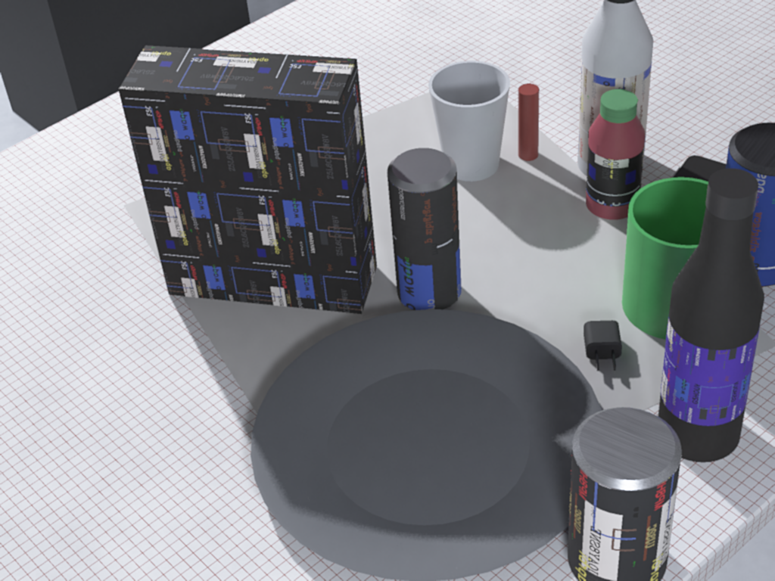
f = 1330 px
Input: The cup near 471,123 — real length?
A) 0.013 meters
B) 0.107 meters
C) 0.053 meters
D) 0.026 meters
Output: B) 0.107 meters
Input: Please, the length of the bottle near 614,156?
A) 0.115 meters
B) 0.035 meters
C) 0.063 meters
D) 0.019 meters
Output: A) 0.115 meters
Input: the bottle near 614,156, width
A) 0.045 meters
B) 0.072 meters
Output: A) 0.045 meters
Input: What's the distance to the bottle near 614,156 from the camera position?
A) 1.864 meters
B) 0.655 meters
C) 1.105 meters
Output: C) 1.105 meters
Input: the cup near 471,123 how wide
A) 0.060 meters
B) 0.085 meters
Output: A) 0.060 meters
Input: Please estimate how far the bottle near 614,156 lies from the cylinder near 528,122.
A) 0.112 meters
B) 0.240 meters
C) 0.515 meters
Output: A) 0.112 meters
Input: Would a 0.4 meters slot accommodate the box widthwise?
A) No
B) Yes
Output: B) Yes
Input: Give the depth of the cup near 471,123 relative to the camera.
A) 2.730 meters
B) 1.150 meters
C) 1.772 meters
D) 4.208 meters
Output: B) 1.150 meters
